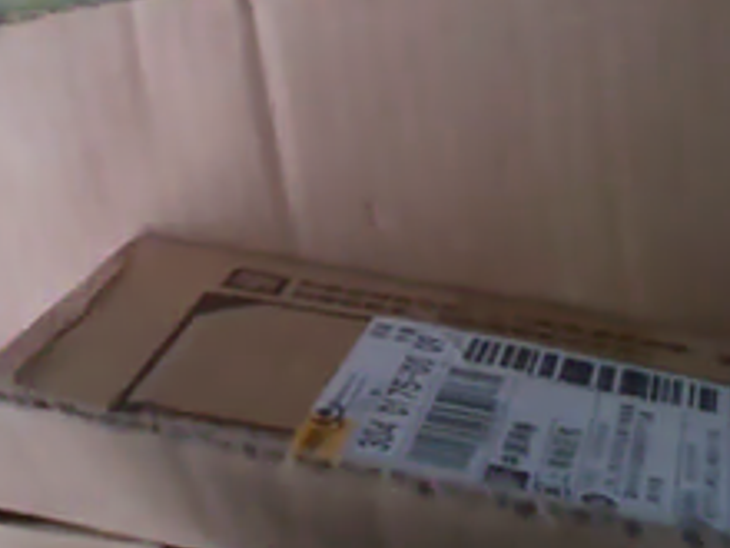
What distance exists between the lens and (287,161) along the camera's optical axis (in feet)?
1.159

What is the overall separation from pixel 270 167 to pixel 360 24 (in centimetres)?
4.0

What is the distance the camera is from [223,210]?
1.181 ft

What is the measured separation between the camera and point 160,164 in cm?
35.9

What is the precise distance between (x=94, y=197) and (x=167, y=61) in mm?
40

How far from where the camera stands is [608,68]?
13.15 inches

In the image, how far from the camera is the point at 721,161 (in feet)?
1.100

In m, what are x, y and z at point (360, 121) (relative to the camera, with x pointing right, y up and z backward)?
(-0.001, 0.035, -0.347)

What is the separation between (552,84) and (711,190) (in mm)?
42

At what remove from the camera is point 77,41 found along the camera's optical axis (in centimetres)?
35.4

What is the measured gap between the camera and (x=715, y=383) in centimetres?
31.0

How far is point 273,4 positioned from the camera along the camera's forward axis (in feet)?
1.126

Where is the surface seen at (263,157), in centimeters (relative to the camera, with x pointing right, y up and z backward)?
(-2.4, 2.8, -35.4)

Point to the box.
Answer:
(552, 423)
